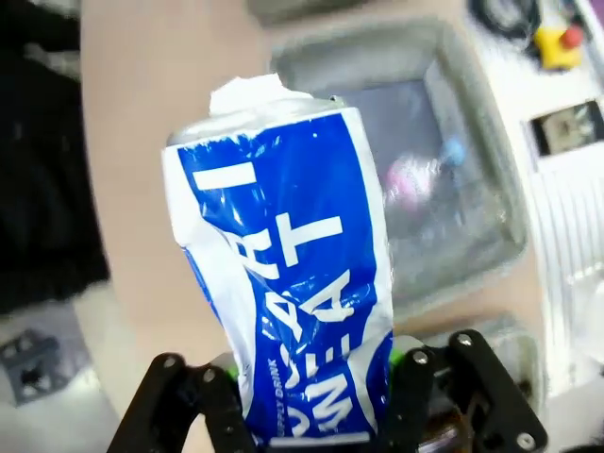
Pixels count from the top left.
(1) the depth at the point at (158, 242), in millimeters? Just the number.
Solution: 448
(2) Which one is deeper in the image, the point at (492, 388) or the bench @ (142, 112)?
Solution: bench @ (142, 112)
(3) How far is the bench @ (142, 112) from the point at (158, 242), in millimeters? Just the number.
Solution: 191
